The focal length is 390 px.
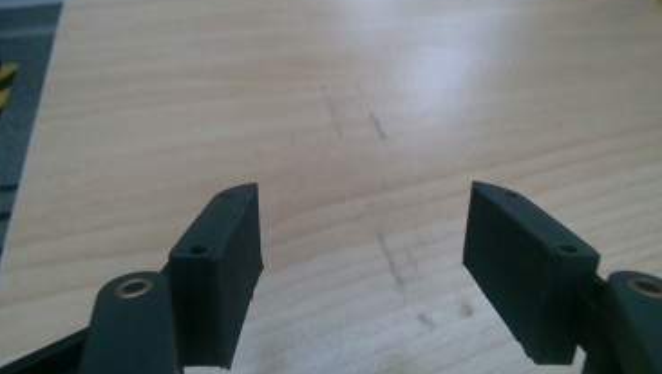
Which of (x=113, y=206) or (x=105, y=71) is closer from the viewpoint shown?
(x=113, y=206)

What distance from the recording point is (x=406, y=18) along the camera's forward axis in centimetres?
27.9

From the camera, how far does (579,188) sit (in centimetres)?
18.9

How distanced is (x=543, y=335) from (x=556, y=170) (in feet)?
0.472

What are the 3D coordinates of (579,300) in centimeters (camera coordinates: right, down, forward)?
(4.5, 2.1, 7.2)

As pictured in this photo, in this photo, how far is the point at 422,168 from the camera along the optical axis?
191 mm

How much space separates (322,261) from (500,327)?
0.070 m

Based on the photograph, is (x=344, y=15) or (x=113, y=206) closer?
(x=113, y=206)

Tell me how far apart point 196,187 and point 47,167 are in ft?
0.236

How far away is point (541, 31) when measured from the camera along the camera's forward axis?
0.912 ft

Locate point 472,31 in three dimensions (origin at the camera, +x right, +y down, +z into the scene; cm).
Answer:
(9.8, -10.8, 27.3)

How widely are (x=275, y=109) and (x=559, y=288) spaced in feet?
0.555

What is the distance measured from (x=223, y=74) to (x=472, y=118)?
5.68 inches

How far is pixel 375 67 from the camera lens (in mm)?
241

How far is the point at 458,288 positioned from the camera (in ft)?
0.503

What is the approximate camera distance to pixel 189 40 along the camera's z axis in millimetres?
250

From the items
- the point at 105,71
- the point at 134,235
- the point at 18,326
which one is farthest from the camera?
the point at 105,71

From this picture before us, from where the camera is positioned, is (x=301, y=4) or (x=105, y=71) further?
(x=301, y=4)

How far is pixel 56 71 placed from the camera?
22.5cm

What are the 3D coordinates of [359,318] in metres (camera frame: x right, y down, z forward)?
(0.010, 0.048, 0.144)

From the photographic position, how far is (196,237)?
75mm

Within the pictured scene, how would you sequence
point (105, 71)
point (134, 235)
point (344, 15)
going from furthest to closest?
1. point (344, 15)
2. point (105, 71)
3. point (134, 235)

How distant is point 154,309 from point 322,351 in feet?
0.291
